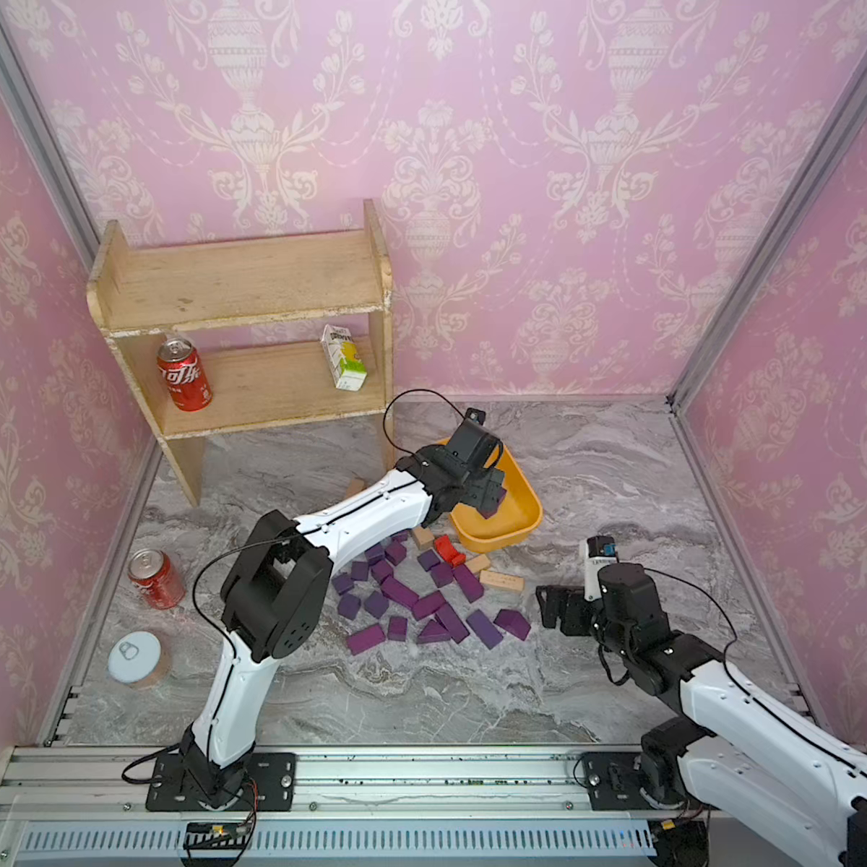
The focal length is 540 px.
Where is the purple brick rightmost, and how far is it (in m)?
(513, 622), 0.880 m
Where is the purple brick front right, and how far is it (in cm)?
(488, 633), 88.7 cm
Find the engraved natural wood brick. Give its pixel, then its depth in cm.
(487, 579), 94.1 cm
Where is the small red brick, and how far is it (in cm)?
(443, 545), 98.3 cm
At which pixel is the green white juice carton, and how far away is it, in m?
(341, 350), 0.941 m
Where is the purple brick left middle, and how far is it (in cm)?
(347, 605), 90.8 cm
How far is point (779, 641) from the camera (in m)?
0.923
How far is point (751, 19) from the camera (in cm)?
71.6
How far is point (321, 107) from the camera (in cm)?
80.2
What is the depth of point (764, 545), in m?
0.998
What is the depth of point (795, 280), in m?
0.922
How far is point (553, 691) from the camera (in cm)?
83.6
